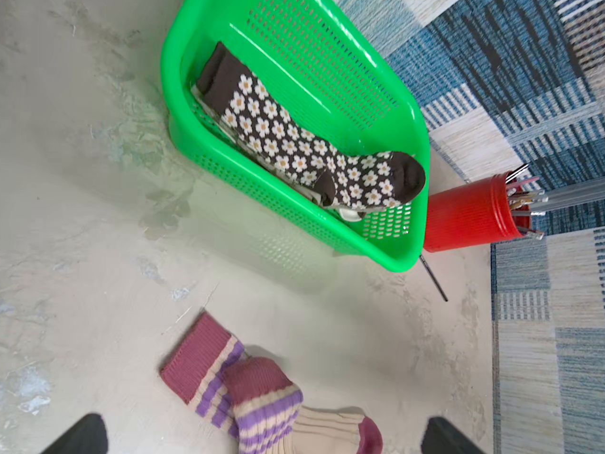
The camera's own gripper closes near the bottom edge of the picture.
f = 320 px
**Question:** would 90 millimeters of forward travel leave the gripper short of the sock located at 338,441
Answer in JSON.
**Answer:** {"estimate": true}

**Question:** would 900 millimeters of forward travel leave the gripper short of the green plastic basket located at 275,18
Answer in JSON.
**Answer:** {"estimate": false}

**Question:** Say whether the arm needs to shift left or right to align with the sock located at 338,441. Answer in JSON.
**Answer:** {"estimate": "right"}

